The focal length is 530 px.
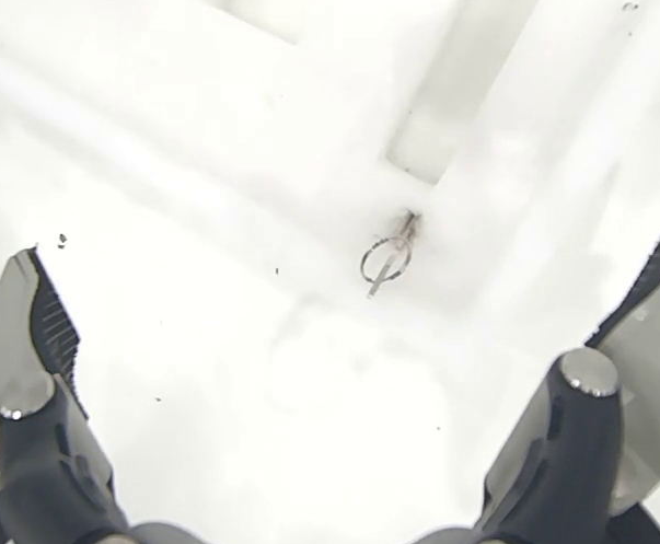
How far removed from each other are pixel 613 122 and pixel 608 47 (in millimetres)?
24

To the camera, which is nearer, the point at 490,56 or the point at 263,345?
the point at 490,56

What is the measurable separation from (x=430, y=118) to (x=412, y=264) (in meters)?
0.06

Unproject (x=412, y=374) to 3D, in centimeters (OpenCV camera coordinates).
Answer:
(3.8, 4.8, 25.0)

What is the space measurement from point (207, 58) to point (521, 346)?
18.0 centimetres

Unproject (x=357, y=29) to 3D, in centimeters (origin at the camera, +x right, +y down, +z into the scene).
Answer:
(1.0, -8.9, 18.5)

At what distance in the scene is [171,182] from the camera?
0.816 feet

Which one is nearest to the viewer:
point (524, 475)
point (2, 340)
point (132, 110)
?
point (524, 475)

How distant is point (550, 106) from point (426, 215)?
0.187 feet

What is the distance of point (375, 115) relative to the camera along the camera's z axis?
7.52 inches

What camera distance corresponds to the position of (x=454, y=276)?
195 millimetres

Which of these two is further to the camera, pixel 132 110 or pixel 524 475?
pixel 132 110

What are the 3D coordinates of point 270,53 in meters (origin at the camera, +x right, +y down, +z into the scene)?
(-0.024, -0.085, 0.197)

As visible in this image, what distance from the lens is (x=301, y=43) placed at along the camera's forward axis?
7.58 inches

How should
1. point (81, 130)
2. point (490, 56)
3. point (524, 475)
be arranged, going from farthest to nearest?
point (81, 130)
point (490, 56)
point (524, 475)

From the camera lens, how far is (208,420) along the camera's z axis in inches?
11.69

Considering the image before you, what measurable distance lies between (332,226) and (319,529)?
17.8 centimetres

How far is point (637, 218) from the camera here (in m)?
0.20

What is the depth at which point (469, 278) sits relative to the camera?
0.19 meters

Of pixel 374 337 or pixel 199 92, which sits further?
pixel 374 337

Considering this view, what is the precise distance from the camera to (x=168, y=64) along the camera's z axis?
21.0 centimetres

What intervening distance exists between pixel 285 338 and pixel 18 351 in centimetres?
17.6

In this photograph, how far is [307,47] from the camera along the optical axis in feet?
0.63
